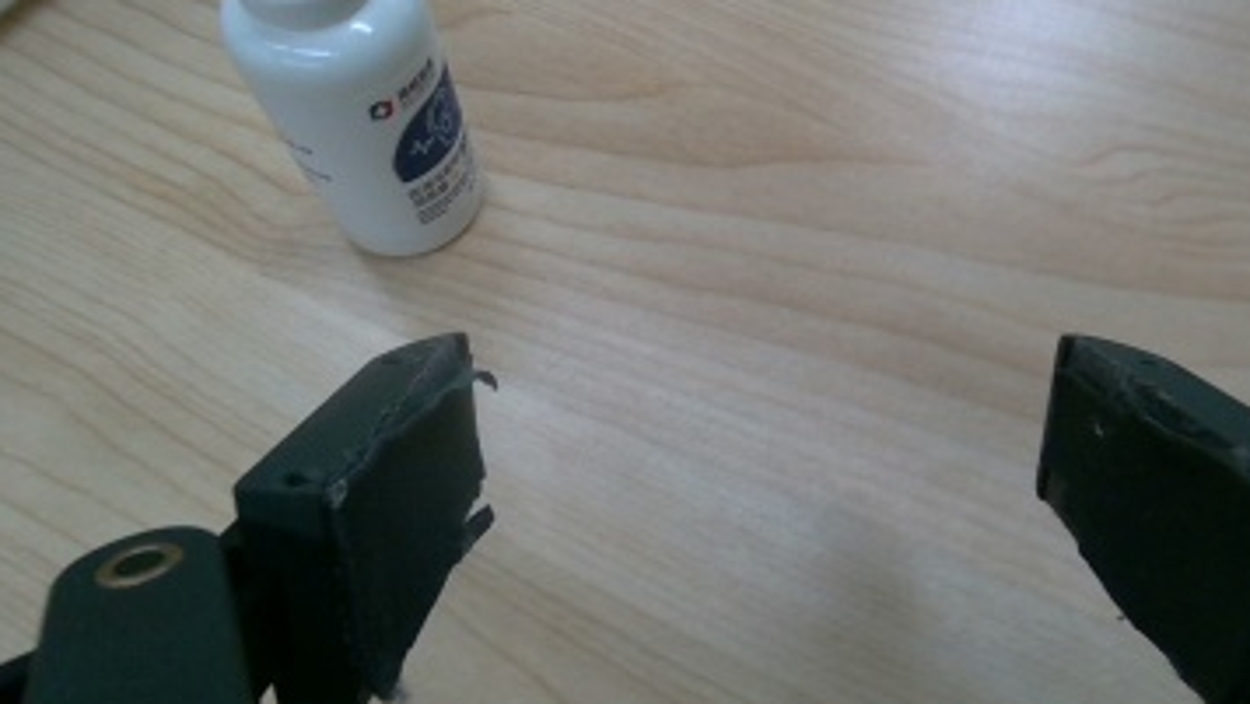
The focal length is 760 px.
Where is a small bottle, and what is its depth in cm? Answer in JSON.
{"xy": [327, 19], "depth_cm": 10.7}
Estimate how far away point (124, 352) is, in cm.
14.0
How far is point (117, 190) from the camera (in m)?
0.156
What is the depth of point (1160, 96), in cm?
18.2
